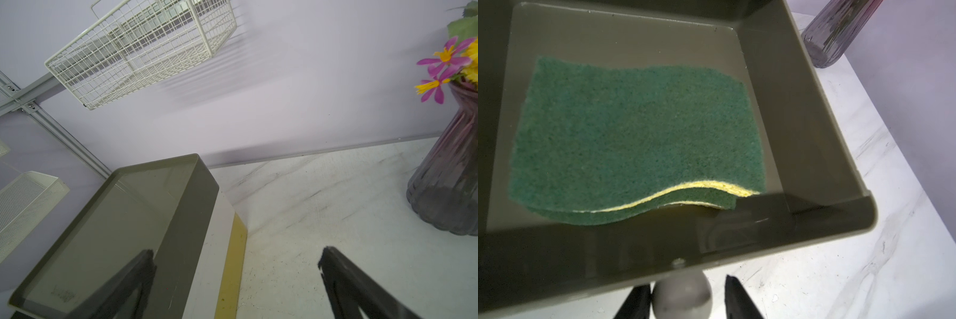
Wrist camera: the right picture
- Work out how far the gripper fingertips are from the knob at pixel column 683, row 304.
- 14 mm
